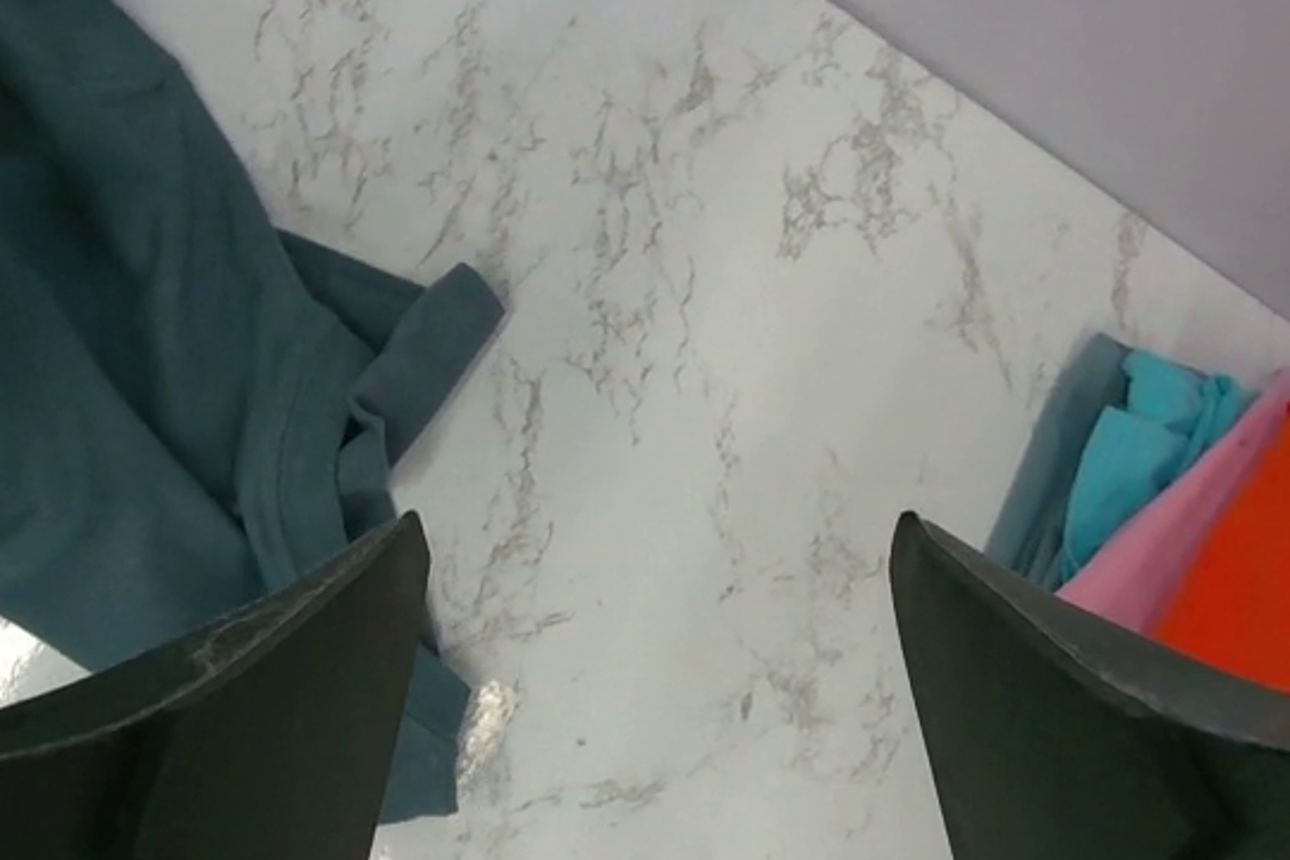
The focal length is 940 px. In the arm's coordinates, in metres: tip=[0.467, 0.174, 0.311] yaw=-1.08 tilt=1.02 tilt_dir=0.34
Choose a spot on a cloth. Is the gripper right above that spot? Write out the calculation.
Cloth: pixel (154, 428)
Going straight down, the gripper lands at: (506, 545)
Offset right in the picture ~ -0.147 m
Offset up in the picture ~ 0.048 m
Picture right, in the arm's axes = (cos(yaw), sin(yaw)) = (cos(-1.08), sin(-1.08)) = (0.471, -0.882)
Picture up, in the arm's axes = (-sin(yaw), cos(yaw)) = (0.882, 0.471)
Move = offset right * picture right + offset up * picture up = -0.147 * (0.471, -0.882) + 0.048 * (0.882, 0.471) = (-0.027, 0.152) m
New position = tip + move = (0.467, 0.174) + (-0.027, 0.152) = (0.440, 0.326) m
Distance to move = sqrt((-0.027)**2 + 0.152**2) = 0.154 m
Lined up (within 0.02 m)? 0.154 >= 0.02, so no
